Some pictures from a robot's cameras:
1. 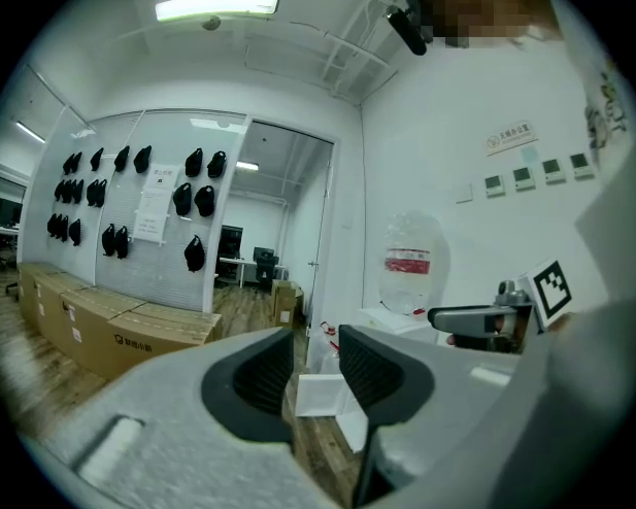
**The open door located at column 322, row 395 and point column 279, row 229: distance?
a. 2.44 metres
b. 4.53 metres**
b

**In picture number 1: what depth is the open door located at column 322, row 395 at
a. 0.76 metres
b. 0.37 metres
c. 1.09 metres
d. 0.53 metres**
a

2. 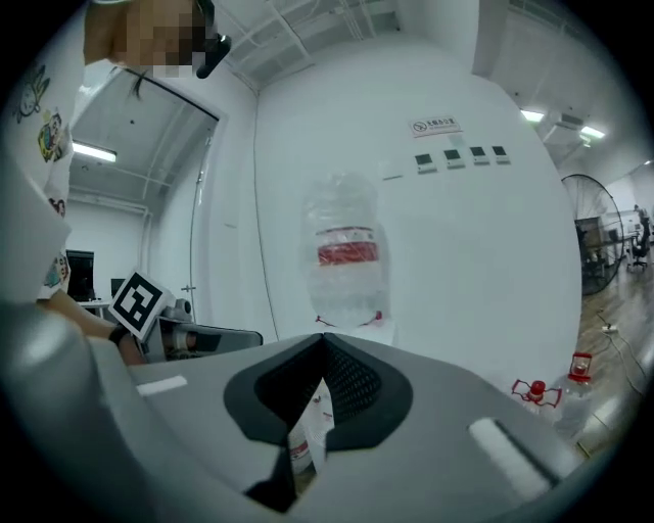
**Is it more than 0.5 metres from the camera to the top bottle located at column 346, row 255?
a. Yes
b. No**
b

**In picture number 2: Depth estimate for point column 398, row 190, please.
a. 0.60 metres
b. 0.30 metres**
a

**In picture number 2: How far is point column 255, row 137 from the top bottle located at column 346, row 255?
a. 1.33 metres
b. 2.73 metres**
a

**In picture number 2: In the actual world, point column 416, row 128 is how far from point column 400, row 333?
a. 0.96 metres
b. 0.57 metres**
a

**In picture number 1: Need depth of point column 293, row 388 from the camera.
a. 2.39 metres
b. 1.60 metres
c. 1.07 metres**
c

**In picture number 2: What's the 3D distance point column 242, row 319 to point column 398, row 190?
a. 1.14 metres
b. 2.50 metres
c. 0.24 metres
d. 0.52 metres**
a

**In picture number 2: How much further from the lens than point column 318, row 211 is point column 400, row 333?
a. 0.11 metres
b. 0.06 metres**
a

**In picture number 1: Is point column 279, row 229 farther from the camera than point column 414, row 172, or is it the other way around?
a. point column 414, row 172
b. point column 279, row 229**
b

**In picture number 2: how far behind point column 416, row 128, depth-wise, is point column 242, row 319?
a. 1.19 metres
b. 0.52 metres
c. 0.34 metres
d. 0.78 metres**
c

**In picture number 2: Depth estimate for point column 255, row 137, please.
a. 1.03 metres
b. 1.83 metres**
a

